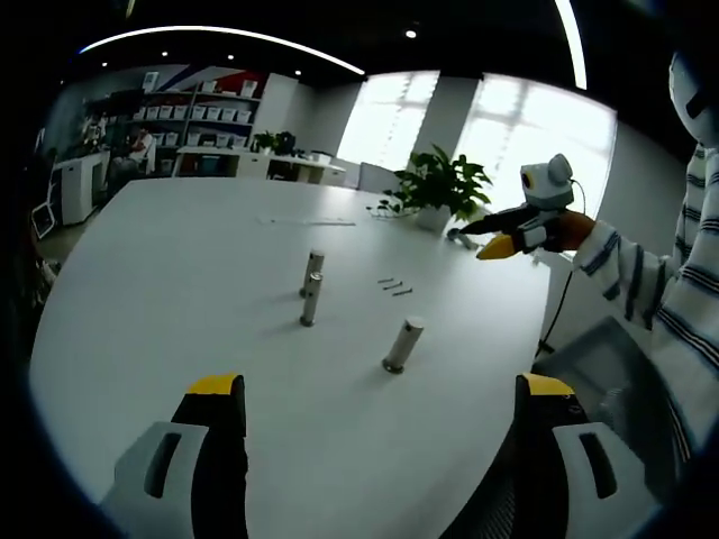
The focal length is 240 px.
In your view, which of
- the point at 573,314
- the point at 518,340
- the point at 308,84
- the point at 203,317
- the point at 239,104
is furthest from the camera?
the point at 308,84

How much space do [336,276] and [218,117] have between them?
518.3cm

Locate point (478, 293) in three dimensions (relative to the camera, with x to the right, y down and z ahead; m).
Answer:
(0.236, 0.043, 0.516)

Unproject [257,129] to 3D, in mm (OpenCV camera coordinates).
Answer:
(-2531, -3120, 3959)

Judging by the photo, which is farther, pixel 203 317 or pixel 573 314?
pixel 573 314

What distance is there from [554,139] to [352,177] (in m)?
3.169

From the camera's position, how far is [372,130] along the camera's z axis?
346.1cm

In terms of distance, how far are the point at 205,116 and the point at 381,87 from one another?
135.68 inches

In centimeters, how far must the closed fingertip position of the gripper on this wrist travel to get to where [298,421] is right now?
9.4

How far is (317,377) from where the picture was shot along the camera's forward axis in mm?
201

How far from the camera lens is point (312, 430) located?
0.498 feet

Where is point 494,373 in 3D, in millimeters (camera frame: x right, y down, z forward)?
(163, 135, 278)

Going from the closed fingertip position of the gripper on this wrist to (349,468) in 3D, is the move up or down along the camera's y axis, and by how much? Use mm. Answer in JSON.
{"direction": "down", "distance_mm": 83}

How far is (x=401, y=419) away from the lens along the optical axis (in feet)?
0.609

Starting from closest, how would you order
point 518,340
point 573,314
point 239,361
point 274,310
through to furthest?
point 239,361, point 274,310, point 518,340, point 573,314

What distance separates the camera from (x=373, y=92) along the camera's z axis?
10.981ft

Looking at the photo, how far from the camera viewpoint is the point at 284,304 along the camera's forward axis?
276 millimetres

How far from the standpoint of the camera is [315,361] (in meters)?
0.218

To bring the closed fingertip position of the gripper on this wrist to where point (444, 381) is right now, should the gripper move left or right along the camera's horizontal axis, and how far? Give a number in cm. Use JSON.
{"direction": "right", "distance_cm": 7.4}

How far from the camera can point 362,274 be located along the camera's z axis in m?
0.416

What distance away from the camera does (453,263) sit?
0.658m

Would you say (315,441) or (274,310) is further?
(274,310)

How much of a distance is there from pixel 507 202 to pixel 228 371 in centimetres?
268.5

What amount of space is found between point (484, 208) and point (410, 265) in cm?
227.3

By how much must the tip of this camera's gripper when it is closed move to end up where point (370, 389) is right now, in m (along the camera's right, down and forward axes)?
(-0.009, 0.050, 0.093)

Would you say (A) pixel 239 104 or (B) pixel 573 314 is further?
(A) pixel 239 104

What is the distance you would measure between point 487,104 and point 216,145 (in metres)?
4.741
